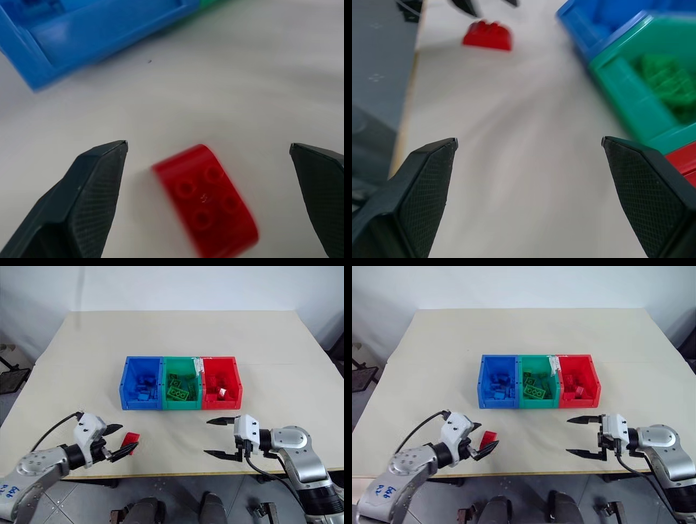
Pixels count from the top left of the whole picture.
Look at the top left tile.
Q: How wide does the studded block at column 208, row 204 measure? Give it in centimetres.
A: About 2.9cm across.
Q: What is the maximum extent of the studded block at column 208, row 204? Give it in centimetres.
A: close to 5.6cm
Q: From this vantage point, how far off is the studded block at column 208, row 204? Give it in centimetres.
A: I'd say 11.2cm.
